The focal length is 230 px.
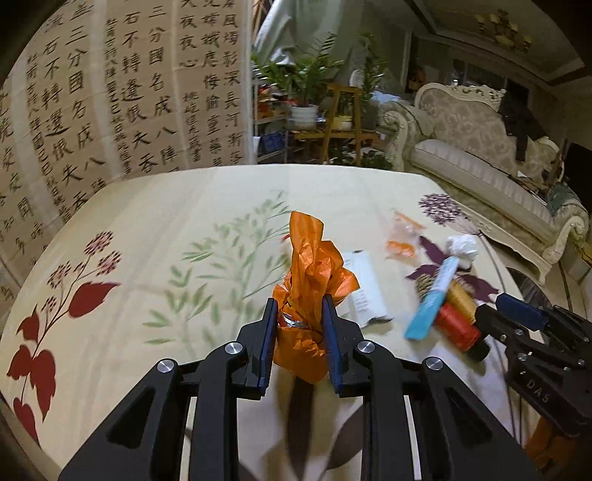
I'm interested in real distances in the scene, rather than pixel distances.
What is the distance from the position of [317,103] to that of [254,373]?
4.489ft

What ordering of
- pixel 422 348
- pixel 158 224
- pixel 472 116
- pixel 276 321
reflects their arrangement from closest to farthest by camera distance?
pixel 276 321
pixel 422 348
pixel 158 224
pixel 472 116

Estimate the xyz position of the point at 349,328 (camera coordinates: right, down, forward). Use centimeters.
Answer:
(2.1, 3.4, 9.1)

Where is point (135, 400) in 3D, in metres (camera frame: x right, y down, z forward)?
(-0.050, 0.047, 0.044)

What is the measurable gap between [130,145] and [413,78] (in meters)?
5.184

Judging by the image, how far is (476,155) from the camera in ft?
4.594

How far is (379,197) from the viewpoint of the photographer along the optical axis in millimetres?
342

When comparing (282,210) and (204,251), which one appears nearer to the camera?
(204,251)

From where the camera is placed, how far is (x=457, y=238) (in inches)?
8.72

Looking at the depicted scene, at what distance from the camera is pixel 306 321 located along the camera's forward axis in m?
0.111

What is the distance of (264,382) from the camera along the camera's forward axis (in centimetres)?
6.6

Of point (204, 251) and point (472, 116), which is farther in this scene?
point (472, 116)

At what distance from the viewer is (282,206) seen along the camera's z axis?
12.10 inches

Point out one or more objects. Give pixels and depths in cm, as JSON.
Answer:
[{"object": "orange plastic bag", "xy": [314, 281], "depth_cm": 11.1}]

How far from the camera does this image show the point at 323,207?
0.309m

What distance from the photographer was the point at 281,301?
12.0 cm

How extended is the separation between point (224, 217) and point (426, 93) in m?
2.335

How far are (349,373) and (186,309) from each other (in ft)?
0.542
